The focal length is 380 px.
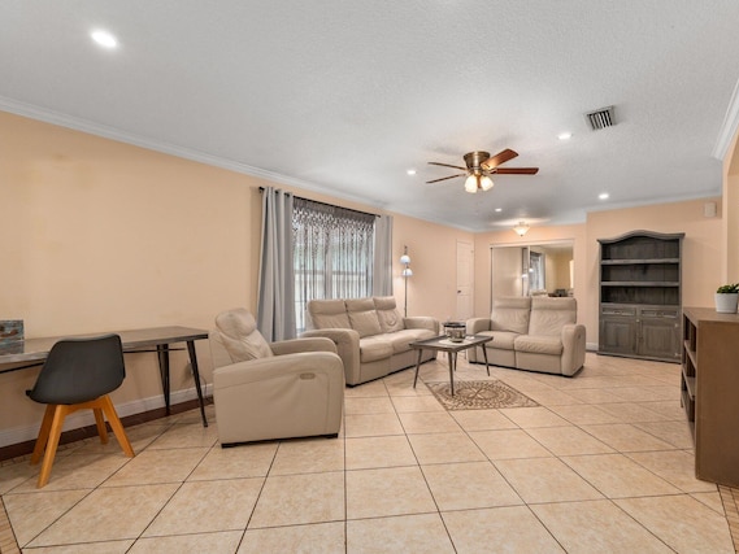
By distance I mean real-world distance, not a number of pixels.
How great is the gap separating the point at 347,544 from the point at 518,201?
5.30 metres

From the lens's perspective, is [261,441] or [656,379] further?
[656,379]

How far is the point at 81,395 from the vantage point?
243cm

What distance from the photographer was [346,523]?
73.2 inches

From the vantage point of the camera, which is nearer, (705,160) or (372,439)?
(372,439)

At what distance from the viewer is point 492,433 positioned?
9.48 feet

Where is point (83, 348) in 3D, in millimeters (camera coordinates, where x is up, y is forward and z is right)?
(-440, 2417, -1756)

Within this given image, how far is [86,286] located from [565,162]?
4.64 meters

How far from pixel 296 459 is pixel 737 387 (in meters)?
2.66

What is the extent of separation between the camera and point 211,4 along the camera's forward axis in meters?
1.82

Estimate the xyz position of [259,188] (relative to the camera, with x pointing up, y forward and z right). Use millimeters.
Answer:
(1026, 4459, -1269)

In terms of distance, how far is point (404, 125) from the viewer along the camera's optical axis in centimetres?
309

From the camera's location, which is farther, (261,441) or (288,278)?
(288,278)

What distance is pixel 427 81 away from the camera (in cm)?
241

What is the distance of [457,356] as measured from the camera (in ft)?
19.3

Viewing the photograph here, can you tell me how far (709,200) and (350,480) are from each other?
6.21 m

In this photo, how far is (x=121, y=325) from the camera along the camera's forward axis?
3.38 metres

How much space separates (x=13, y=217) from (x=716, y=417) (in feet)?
15.7

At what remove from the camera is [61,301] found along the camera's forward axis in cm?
308

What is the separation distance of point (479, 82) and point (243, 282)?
3.12 metres

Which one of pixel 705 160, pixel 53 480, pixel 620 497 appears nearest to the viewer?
pixel 620 497

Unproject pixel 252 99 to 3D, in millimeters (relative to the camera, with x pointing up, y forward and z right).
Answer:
(1264, 2730, -822)

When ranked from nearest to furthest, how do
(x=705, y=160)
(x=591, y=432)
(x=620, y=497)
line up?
(x=620, y=497) → (x=591, y=432) → (x=705, y=160)
